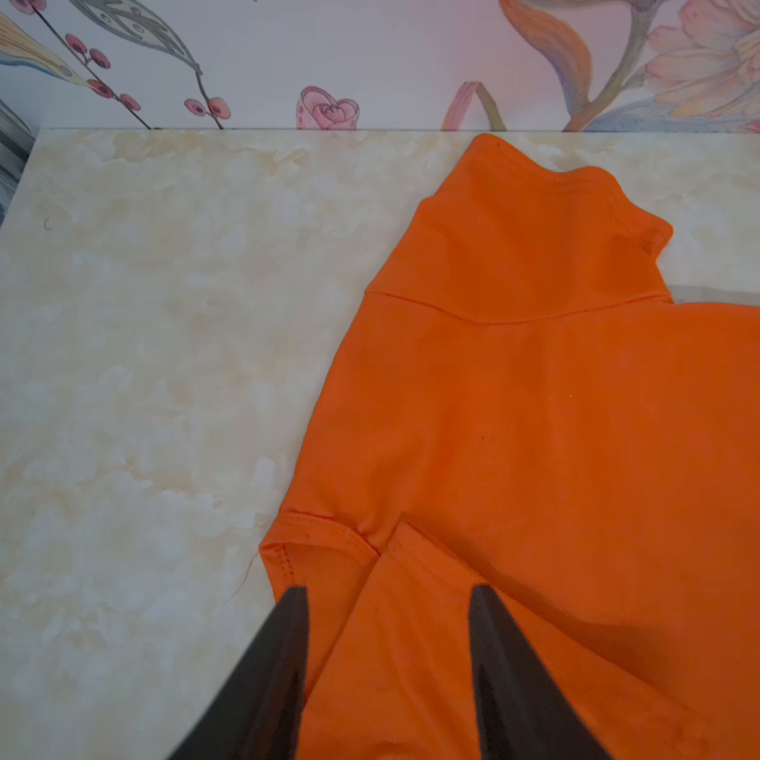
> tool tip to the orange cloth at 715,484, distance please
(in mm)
roughly 204 mm
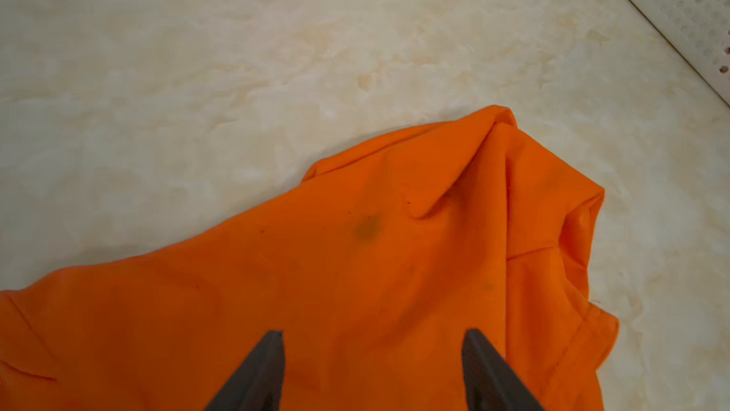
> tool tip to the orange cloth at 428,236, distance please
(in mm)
roughly 118 mm
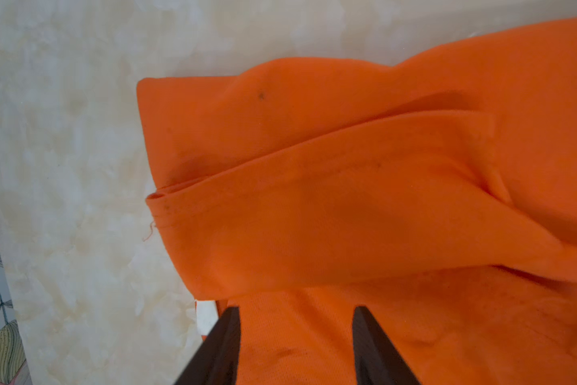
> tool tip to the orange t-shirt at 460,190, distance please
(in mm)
roughly 73 mm
